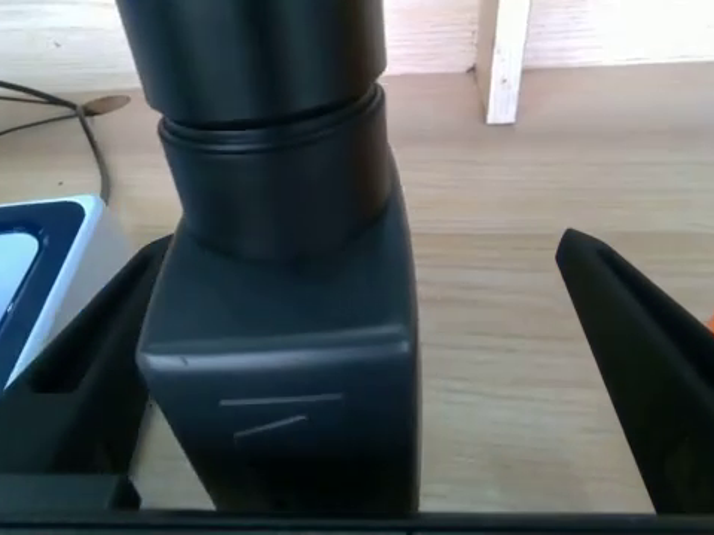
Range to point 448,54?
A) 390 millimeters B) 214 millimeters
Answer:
A
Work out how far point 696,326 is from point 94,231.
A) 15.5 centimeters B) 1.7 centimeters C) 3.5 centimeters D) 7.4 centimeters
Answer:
A
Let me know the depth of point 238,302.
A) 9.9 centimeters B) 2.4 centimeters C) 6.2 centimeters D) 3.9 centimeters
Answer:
C
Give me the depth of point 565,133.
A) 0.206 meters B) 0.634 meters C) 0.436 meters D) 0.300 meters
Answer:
D
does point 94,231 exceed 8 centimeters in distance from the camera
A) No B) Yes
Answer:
B
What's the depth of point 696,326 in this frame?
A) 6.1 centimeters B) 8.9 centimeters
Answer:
B
